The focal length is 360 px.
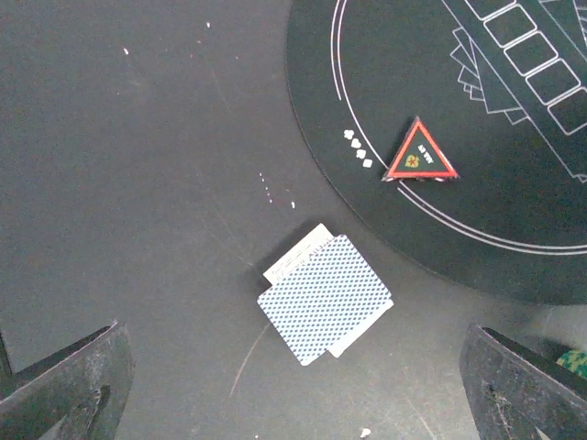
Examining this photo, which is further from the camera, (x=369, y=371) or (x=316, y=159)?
(x=316, y=159)

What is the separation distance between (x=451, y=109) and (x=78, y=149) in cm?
35.5

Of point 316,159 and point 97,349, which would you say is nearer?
point 97,349

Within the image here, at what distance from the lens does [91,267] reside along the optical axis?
0.315m

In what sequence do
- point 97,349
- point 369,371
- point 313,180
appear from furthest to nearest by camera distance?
point 313,180
point 369,371
point 97,349

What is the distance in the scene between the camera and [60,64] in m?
0.349

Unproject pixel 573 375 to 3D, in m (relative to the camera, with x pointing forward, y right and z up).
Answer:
(0.065, 0.051, -0.028)

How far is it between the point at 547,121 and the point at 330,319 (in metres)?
0.282

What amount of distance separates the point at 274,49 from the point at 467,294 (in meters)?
0.292

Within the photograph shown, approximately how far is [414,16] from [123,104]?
0.983ft

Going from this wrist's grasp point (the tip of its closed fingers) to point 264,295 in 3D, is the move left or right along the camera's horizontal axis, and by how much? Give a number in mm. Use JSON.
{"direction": "left", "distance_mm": 23}

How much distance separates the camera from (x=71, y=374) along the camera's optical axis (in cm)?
7.1

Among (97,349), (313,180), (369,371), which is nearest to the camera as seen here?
(97,349)

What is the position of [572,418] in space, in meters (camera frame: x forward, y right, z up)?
(0.058, 0.045, -0.032)

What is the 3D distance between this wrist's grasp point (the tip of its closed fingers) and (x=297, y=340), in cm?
18.4

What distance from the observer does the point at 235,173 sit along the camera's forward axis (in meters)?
0.331

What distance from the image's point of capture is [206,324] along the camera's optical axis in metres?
0.307

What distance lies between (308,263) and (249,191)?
92 millimetres

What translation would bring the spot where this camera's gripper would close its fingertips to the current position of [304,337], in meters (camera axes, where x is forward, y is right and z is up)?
(0.175, 0.008, -0.053)

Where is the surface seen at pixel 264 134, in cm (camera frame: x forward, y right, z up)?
(33.7, -2.8, 8.3)

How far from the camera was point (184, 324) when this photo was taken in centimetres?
30.7

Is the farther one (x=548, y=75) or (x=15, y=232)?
(x=548, y=75)

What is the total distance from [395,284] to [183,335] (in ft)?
0.616

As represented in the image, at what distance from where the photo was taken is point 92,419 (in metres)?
0.081

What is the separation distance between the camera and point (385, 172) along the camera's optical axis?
0.326 m

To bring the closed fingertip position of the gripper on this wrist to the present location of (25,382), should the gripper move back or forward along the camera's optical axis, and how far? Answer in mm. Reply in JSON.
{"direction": "back", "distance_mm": 30}

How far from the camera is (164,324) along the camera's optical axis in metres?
0.307
